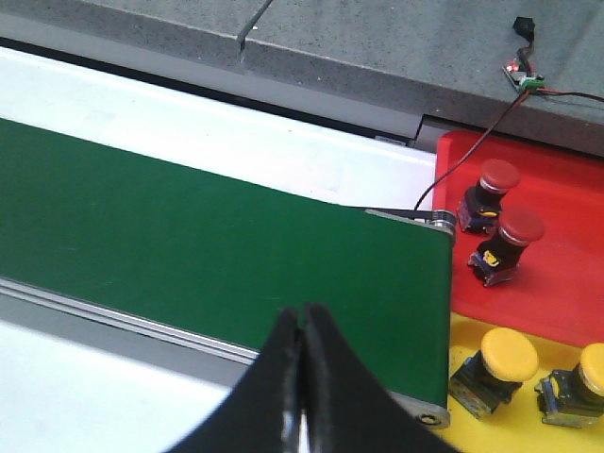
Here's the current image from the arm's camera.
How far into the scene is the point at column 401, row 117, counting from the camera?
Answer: 549 mm
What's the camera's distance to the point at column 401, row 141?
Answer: 577 mm
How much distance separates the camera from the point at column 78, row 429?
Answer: 328 mm
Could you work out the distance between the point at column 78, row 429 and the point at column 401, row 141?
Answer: 447 mm
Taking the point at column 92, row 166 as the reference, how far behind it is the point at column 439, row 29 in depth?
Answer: 182 mm
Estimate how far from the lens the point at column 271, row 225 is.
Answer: 375 mm
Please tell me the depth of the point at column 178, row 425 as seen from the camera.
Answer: 337 mm
